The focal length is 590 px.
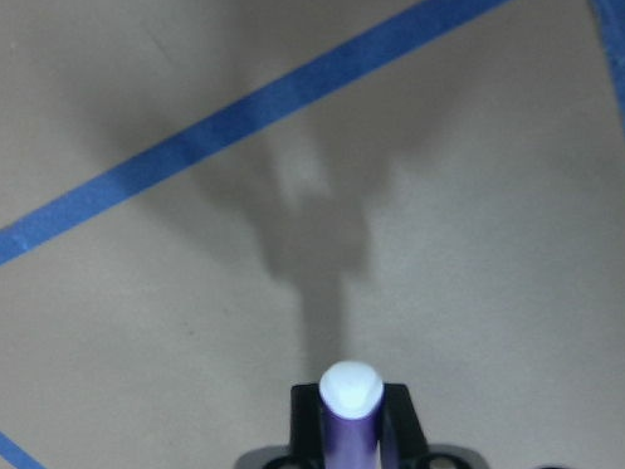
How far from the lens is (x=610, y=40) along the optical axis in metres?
0.15

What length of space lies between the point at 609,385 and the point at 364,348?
0.324ft

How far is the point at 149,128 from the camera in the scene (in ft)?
0.53

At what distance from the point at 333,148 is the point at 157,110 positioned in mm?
50

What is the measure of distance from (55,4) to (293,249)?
0.10 metres

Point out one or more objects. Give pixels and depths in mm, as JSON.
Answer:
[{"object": "pen", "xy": [350, 436], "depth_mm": 147}]

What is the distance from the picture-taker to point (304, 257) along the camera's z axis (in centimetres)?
19.1

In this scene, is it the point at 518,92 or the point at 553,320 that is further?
the point at 553,320

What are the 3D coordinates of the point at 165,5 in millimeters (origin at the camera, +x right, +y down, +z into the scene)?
(-36, -56, 142)

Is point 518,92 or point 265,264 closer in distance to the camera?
point 518,92

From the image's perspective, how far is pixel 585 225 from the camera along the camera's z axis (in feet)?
0.61

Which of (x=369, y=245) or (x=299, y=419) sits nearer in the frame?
(x=299, y=419)

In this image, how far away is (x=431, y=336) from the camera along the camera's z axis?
21.3 centimetres

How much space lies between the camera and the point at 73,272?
0.19 meters

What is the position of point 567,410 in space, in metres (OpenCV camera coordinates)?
(0.102, 0.071, 0.240)

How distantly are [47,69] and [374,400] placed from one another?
0.12 meters

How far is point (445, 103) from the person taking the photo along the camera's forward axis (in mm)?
160

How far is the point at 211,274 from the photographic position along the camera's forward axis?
194mm
